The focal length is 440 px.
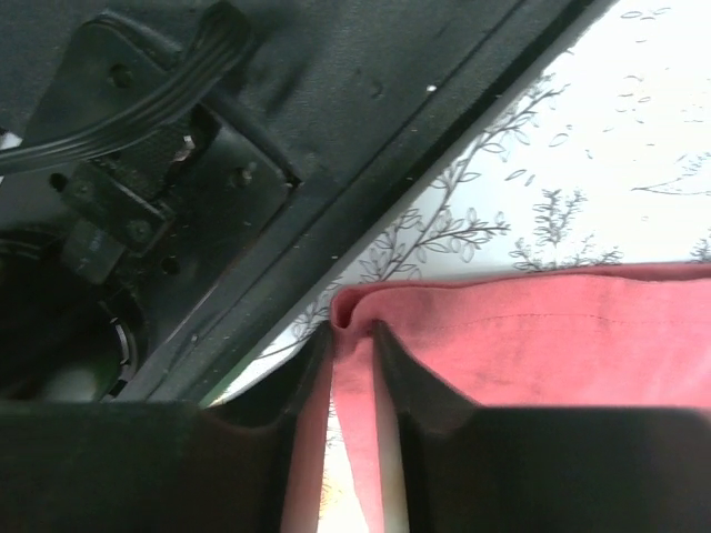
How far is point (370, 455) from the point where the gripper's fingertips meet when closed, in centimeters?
6.7

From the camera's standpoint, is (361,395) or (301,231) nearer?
(301,231)

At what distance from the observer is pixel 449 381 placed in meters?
0.158

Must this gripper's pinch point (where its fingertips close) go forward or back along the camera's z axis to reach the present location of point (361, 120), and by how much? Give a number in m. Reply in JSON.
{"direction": "back", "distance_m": 0.026}

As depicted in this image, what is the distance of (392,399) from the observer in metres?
0.081

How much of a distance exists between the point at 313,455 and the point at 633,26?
4.96 inches

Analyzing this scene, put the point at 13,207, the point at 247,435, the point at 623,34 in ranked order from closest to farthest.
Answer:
the point at 247,435 → the point at 623,34 → the point at 13,207

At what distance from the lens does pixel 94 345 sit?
0.135 metres

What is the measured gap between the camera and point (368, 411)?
0.547ft

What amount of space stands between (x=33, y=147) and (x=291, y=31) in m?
0.085

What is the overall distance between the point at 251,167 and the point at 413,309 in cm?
6.8

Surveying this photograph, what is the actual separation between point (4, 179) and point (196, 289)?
0.067m

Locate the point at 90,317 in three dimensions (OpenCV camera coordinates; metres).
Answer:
(-0.083, 0.014, 0.136)

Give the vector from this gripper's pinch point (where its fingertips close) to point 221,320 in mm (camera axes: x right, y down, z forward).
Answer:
(-48, -1, 12)

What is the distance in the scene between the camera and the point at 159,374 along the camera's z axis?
177mm

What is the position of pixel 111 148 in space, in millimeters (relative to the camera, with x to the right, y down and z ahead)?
(-72, -37, 128)

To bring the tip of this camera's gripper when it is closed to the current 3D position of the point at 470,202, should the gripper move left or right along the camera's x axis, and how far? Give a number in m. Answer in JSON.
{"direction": "right", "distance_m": 0.035}

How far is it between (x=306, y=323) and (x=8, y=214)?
0.103 metres

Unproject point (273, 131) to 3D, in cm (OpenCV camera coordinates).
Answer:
(-2.4, -4.1, 12.6)

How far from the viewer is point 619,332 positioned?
0.468ft

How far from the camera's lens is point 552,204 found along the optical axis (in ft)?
0.420

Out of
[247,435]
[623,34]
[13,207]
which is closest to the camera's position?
[247,435]

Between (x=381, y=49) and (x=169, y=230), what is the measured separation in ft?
0.276

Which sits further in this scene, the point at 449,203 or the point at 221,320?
the point at 221,320

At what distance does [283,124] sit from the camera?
12.5 centimetres

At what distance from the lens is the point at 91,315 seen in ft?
0.447
